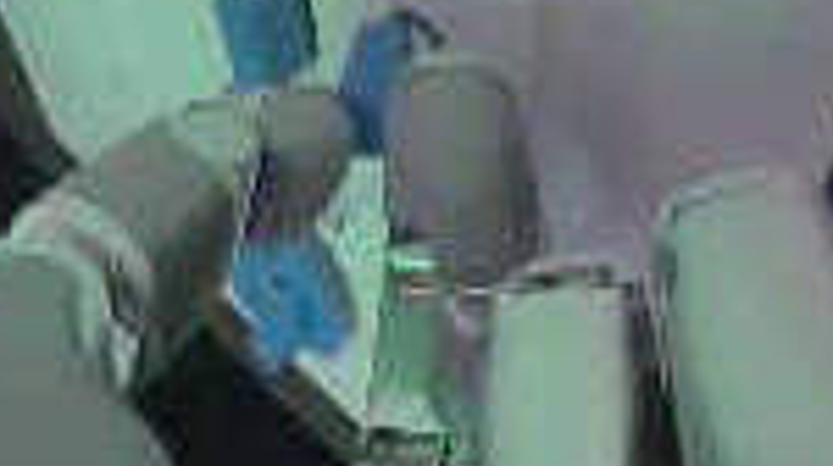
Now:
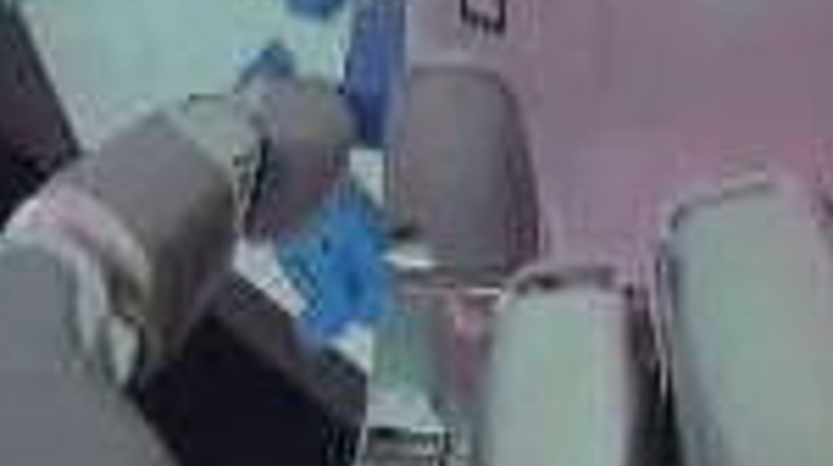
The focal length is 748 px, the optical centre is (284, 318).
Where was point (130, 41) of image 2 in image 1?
[96, 56]
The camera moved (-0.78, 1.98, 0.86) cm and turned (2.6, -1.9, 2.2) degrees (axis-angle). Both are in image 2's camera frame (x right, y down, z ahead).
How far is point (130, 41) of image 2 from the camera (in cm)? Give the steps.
In image 1: (96, 56)
Lens distortion: too large to triangulate
Depth by eye ≈ 28.7 cm
